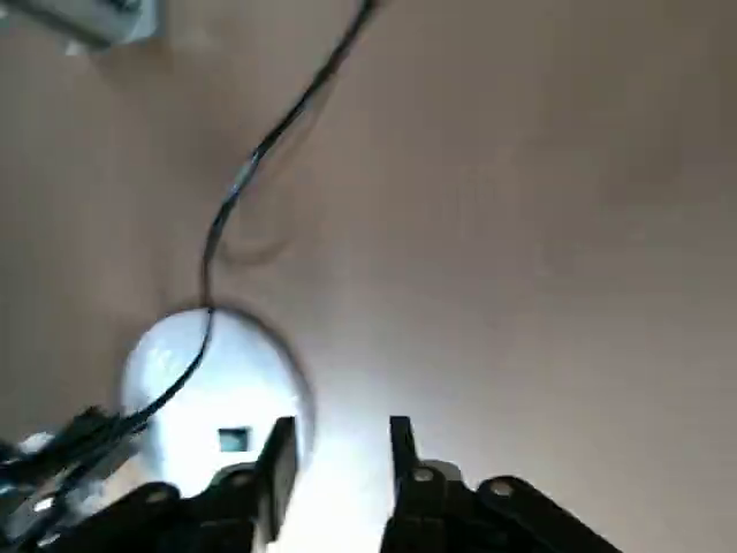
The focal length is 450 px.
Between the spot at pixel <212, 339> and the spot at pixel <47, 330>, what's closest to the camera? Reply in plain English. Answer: Should be the spot at pixel <212, 339>.
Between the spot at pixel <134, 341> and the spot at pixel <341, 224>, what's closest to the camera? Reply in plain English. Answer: Should be the spot at pixel <341, 224>.
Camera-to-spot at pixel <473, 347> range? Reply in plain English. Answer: Depth: 24.4 cm.
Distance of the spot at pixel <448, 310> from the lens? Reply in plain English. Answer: Roughly 24.7 cm from the viewpoint.
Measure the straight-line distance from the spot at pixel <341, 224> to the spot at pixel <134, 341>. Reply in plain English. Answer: They're about 17.7 cm apart.
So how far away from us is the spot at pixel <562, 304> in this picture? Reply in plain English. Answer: Approximately 22.9 cm.
